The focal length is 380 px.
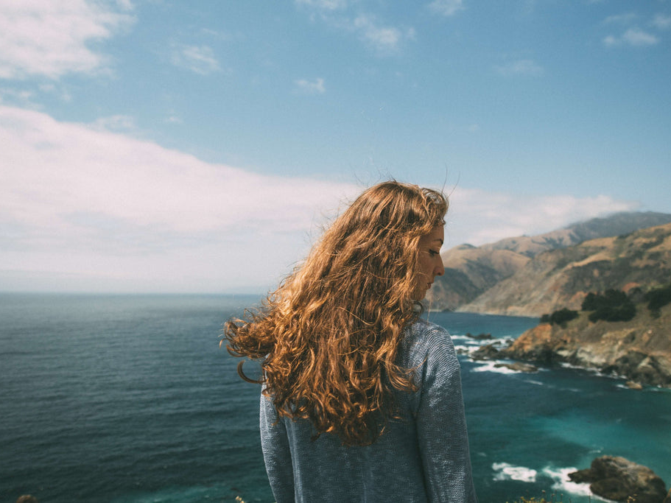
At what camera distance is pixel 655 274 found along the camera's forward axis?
7612 cm

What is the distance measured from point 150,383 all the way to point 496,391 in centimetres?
3420

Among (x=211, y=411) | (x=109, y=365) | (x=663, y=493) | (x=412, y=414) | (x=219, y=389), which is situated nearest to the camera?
(x=412, y=414)

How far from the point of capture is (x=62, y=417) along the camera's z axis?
98.4 feet

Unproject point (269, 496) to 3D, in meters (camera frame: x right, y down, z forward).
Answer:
(-3.03, 11.45, 18.06)

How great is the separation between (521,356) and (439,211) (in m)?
57.1

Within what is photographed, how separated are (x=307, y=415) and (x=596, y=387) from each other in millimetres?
43915

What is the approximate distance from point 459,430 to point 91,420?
3551 centimetres

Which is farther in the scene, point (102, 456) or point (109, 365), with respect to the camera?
point (109, 365)

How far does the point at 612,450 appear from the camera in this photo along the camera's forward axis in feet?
71.4

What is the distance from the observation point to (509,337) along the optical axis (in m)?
70.0

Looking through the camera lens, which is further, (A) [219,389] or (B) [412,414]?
(A) [219,389]

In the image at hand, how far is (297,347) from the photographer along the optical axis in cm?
160

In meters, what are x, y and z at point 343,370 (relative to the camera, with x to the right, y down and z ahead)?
(0.03, 0.46, 1.50)

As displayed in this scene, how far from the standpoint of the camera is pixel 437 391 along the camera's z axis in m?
1.34

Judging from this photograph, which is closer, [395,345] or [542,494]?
[395,345]

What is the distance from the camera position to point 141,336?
72.8 metres

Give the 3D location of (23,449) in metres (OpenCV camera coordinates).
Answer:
(-19.00, 12.15, 24.26)

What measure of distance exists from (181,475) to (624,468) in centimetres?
2138

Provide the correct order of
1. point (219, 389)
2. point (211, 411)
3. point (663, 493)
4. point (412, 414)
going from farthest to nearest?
point (219, 389) → point (211, 411) → point (663, 493) → point (412, 414)

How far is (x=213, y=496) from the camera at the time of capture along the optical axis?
18.3 meters

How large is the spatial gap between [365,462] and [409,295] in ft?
2.24

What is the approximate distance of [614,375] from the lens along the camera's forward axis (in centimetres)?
3895
